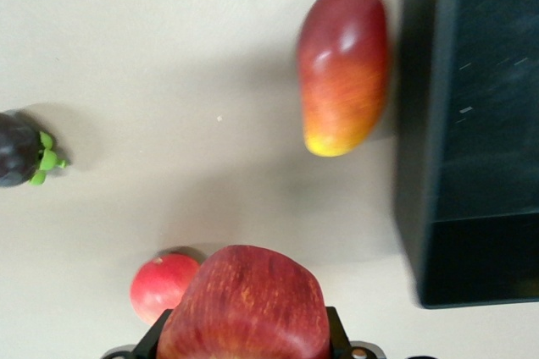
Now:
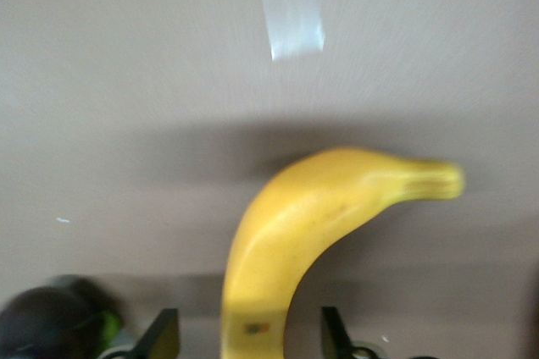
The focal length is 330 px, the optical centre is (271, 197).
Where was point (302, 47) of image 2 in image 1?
out of view
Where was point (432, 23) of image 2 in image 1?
out of view
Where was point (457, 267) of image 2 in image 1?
[245, 54]
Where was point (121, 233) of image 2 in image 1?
[28, 70]
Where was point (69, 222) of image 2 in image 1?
out of view
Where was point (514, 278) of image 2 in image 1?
[282, 56]
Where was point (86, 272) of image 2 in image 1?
[17, 105]
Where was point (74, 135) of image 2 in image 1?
out of view
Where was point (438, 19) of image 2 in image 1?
out of view
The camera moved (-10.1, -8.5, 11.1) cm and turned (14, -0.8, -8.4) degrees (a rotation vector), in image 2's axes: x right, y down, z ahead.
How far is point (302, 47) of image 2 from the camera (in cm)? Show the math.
Same point in image 1: out of view, so can't triangulate
Depth ~ 14.7 cm
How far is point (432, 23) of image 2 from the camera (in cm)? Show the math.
Same point in image 1: out of view, so can't triangulate
Depth ~ 13.9 cm
